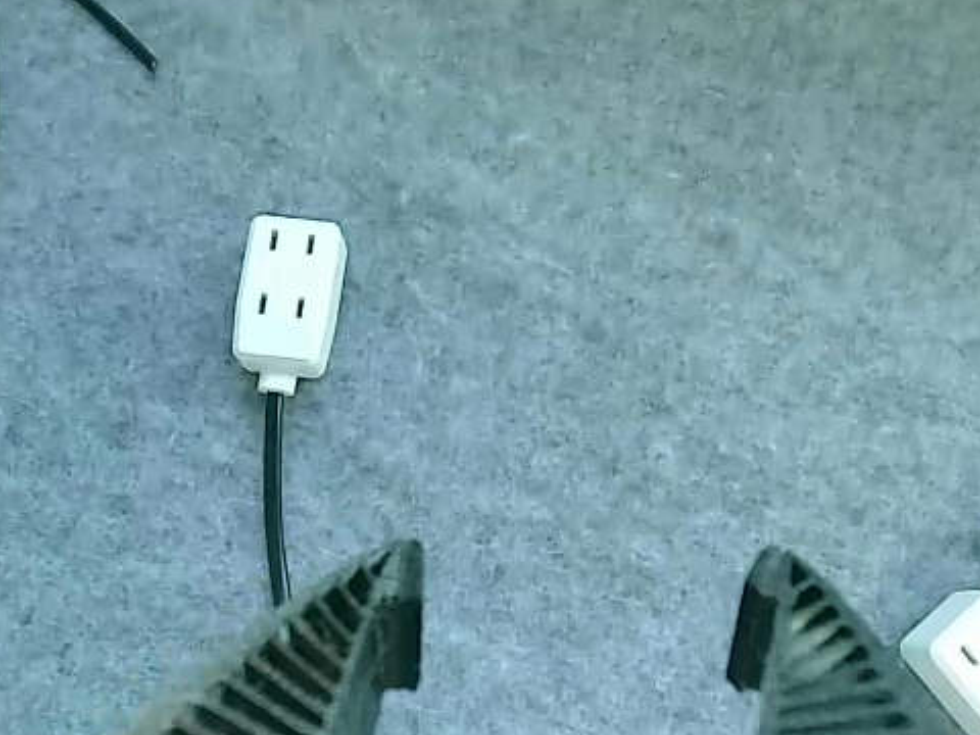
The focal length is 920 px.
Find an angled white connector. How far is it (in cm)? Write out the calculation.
Location: (295, 260)
Opposite edges: (274, 390), (301, 218)
Size in pixels = √((301 − 274)² + (390 − 218)²) = 174 px
Real size ≈ 5.6 cm
Distance from the camera = focal length × real size / size in pixels = 920 × 5.6 / 174 = 29.6 cm
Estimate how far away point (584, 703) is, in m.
0.279
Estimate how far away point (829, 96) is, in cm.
33.4
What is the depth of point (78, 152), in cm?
32.0
